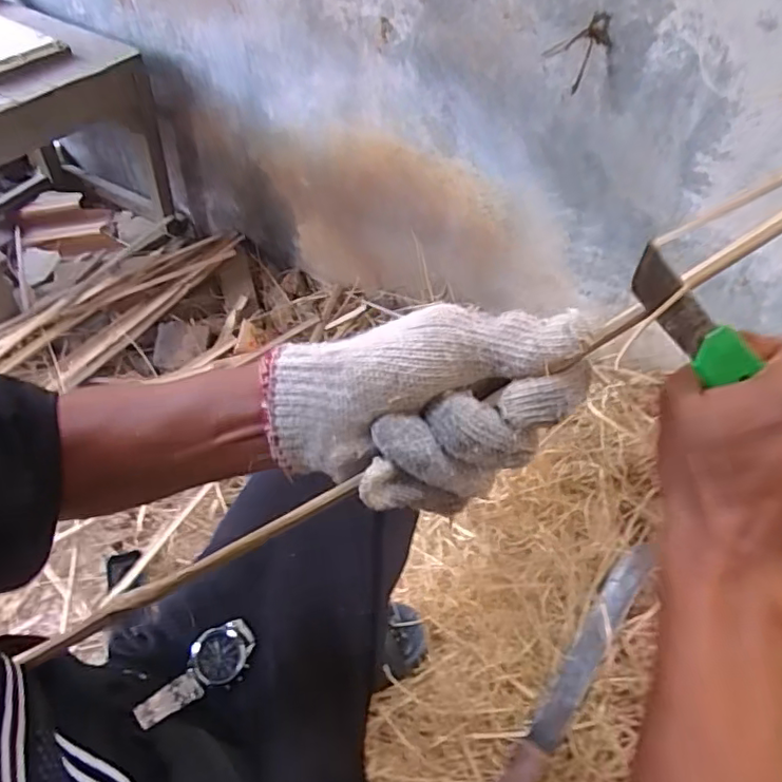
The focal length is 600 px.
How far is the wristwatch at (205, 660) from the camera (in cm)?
42.4
